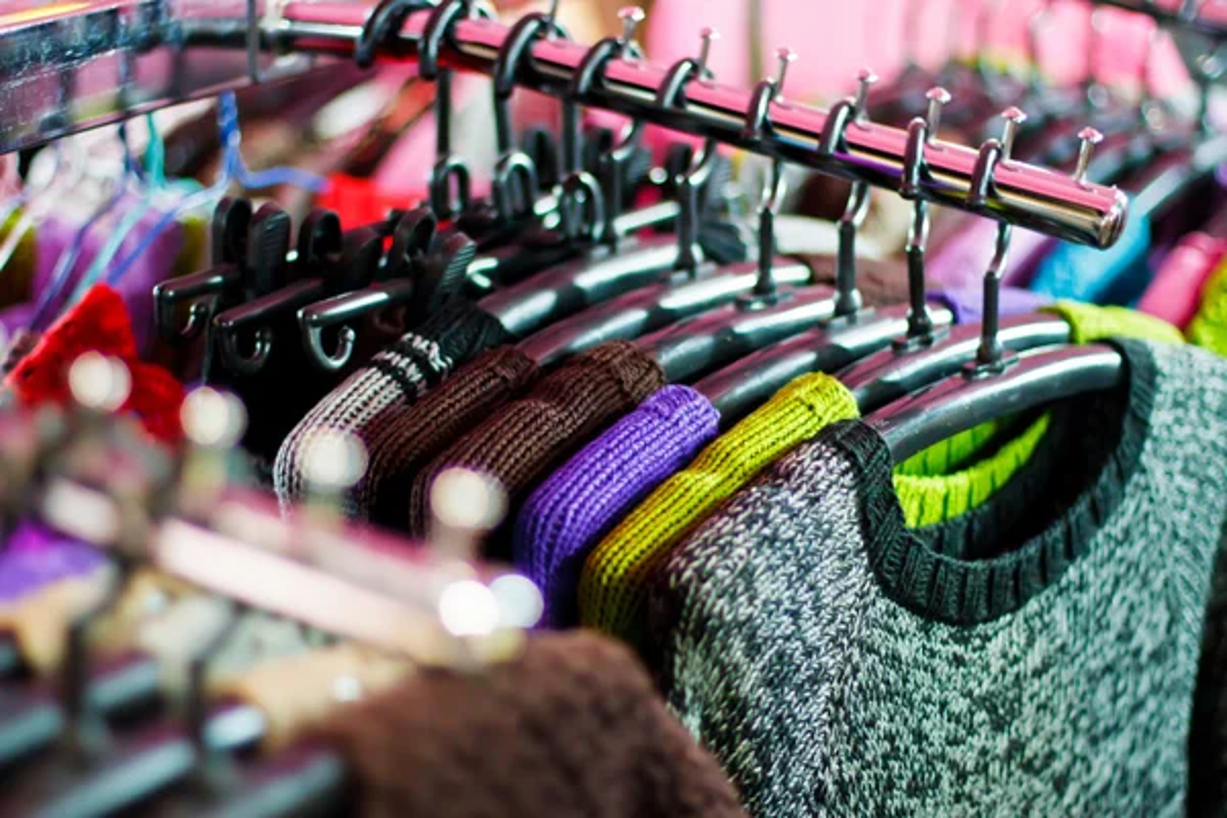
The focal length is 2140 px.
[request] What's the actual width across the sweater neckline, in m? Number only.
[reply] 0.20
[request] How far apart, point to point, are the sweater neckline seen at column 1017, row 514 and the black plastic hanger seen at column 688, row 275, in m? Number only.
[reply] 0.27
